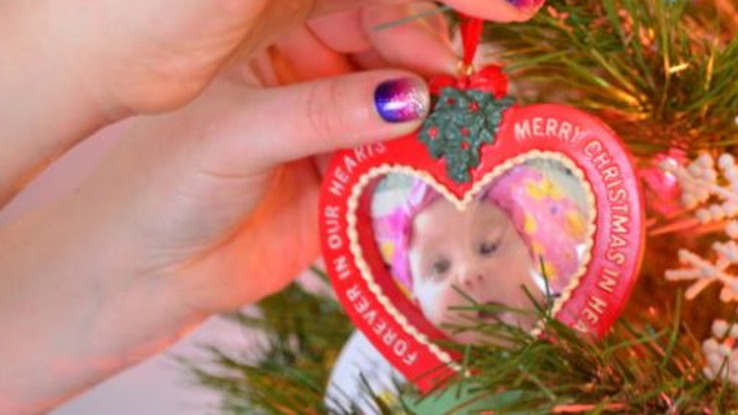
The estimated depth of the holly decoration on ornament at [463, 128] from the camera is thirty-eight centimetres.
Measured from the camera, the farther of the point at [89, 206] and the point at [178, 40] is the point at [89, 206].
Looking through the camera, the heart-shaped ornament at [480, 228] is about thirty-eight centimetres away.
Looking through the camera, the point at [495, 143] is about thirty-seven centimetres away.
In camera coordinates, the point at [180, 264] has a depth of forty-three centimetres.
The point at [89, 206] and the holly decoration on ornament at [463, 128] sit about twelve centimetres from each other.
